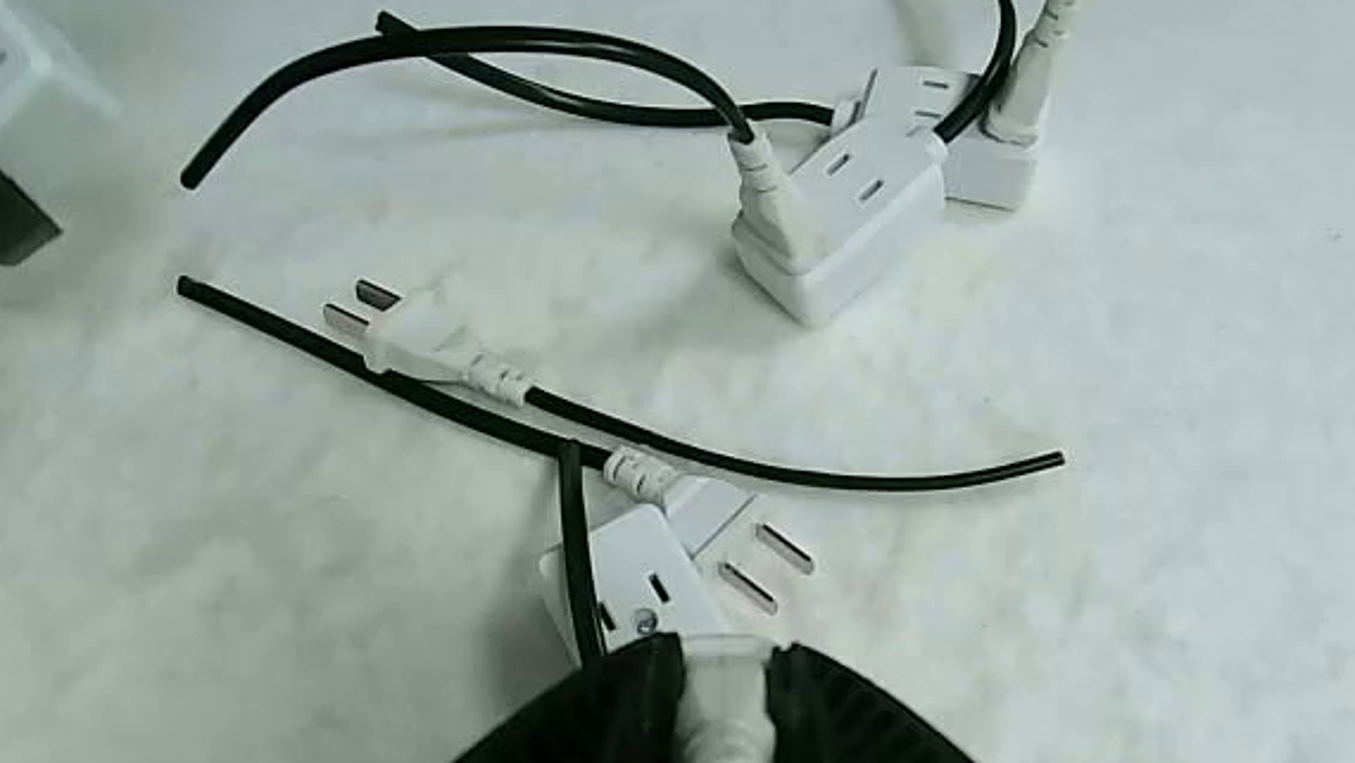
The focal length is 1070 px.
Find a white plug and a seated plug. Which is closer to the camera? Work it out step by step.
White plug: pixel (714, 747), depth ≈ 12.0 cm
Seated plug: pixel (759, 172), depth ≈ 23.0 cm
Comparison: 12.0 < 23.0
Closer: white plug
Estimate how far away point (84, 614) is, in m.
0.233
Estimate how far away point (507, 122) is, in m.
0.304
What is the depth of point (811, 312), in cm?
26.3
